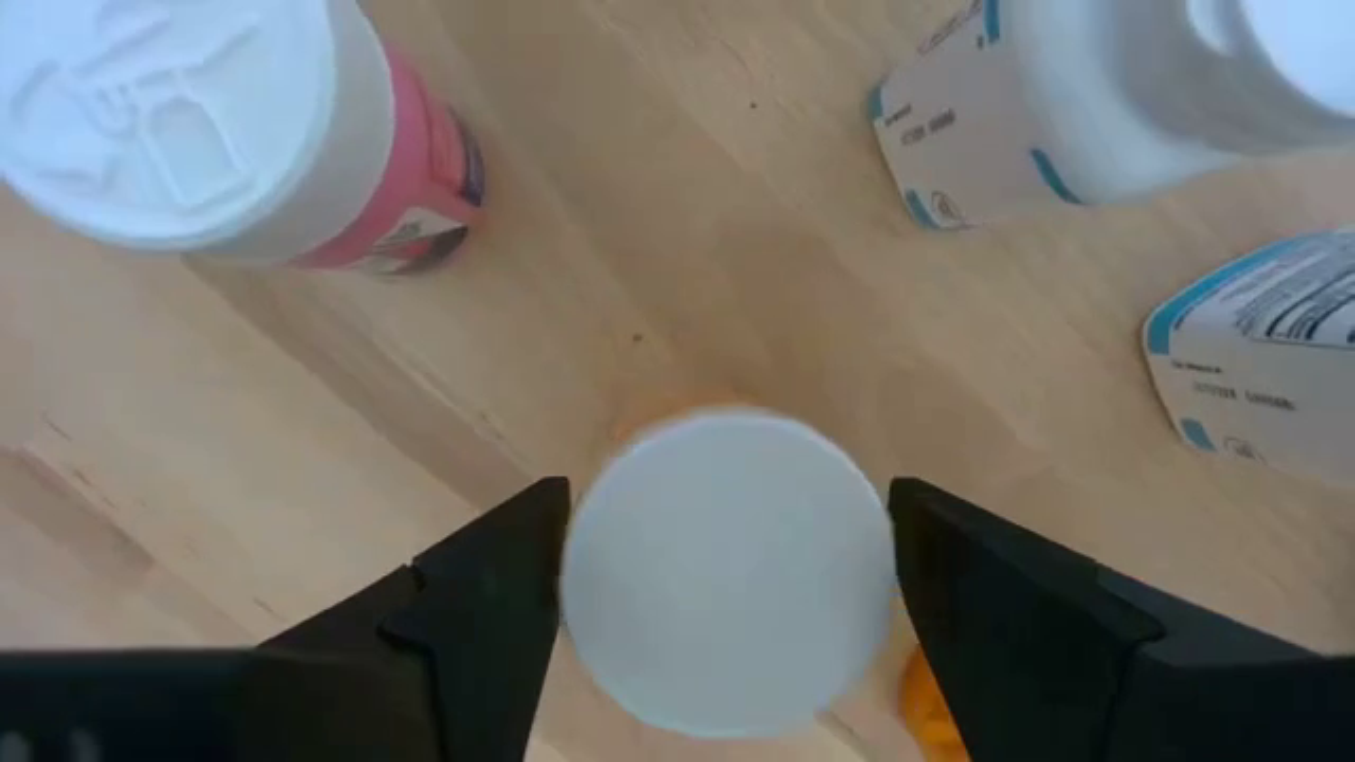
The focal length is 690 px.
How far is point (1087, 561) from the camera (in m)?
0.075
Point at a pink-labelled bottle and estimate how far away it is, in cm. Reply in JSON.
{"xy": [202, 106], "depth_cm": 6.9}
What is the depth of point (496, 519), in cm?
8.7
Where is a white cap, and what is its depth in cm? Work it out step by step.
Pixel: (727, 555)
Edge pixels: (562, 573), (894, 573)
Apparent span = 894 - 562 = 332 px
Physical span ≈ 4.5 cm
Distance from the camera = focal length · physical span / apparent span = 690 · 4.5 / 332 = 9.4 cm
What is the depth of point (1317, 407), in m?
0.118
